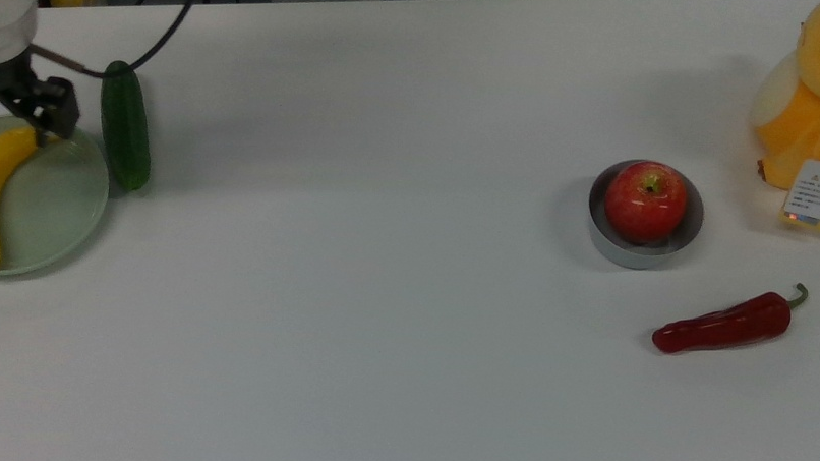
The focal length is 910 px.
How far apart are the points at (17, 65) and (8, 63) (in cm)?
1.3
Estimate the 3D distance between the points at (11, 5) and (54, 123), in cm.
16.7
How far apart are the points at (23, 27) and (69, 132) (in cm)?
14.5
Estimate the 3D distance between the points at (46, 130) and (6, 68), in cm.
10.4
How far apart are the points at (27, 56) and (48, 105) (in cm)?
5.4
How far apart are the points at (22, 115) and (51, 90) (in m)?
0.043
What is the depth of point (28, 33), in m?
0.674
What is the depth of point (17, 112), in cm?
77.4
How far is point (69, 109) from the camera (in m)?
0.775
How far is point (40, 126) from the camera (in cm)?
79.6
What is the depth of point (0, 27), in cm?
63.7
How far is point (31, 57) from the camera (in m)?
0.728
